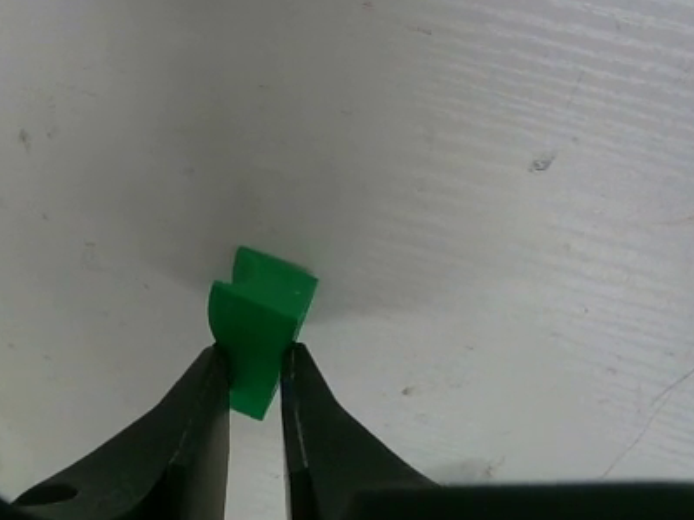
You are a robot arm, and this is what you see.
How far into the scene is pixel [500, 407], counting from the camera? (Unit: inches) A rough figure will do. 7 inches
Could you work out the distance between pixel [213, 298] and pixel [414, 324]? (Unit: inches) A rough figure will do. 2 inches
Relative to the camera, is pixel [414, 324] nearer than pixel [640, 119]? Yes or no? no
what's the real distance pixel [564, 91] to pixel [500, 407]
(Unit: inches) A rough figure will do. 3 inches
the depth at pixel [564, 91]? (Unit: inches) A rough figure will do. 5 inches
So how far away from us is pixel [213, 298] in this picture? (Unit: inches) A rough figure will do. 6 inches
